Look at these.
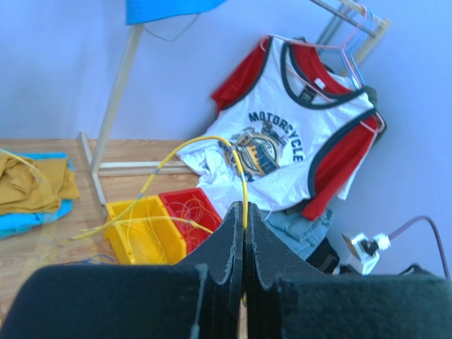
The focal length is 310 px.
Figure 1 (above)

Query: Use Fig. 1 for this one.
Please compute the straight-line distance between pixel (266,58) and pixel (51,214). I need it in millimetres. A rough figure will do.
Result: 637mm.
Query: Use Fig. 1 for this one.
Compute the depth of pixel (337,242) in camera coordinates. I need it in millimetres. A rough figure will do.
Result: 935mm.
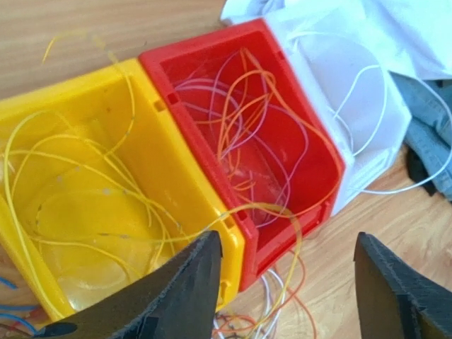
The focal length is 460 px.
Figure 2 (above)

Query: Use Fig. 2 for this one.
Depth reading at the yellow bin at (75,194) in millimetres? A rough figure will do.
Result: 340mm.
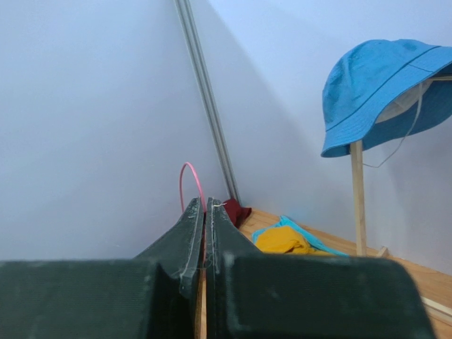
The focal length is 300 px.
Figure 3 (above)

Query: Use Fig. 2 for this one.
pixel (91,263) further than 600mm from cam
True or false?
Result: False.
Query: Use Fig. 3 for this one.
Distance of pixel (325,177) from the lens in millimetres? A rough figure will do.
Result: 911mm.
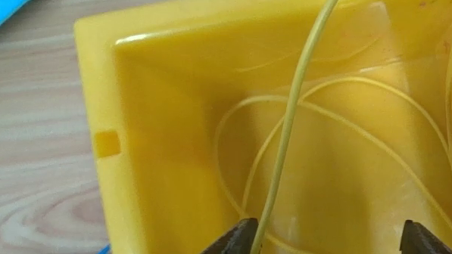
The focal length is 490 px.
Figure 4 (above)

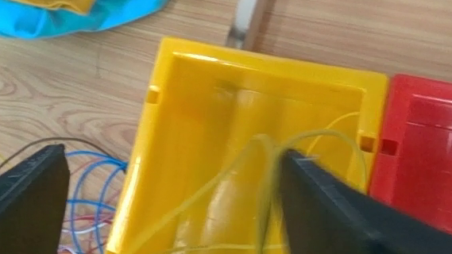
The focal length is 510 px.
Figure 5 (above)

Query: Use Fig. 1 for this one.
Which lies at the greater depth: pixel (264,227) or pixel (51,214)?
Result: Pixel (51,214).
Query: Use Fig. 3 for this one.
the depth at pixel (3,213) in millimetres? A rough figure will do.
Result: 696mm.
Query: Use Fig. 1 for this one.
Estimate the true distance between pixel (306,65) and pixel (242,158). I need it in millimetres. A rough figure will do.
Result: 305mm.
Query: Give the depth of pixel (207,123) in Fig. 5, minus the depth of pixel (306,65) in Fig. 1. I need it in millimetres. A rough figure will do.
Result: -463mm.
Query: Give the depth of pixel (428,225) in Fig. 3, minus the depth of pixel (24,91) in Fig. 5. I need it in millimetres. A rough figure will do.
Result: 379mm.
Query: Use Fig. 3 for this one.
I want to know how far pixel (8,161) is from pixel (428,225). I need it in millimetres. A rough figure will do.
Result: 1029mm.
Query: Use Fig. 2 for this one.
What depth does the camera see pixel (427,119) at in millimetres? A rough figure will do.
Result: 542mm.
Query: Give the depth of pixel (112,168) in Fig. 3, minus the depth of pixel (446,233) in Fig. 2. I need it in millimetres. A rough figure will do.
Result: 318mm.
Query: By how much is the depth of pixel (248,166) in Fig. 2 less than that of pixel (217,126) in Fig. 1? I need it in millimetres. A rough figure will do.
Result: 516mm.
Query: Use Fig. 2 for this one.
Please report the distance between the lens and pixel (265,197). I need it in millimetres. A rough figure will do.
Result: 417mm.
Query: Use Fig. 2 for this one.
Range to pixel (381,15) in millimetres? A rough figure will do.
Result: 494mm.
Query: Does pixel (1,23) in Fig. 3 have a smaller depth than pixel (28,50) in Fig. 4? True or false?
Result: False.
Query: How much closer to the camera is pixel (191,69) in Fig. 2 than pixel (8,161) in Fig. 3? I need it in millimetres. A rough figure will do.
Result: 333mm.
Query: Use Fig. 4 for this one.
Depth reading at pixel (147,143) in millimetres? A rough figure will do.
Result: 145mm.
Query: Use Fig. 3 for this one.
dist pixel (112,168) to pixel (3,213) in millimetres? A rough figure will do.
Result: 295mm.
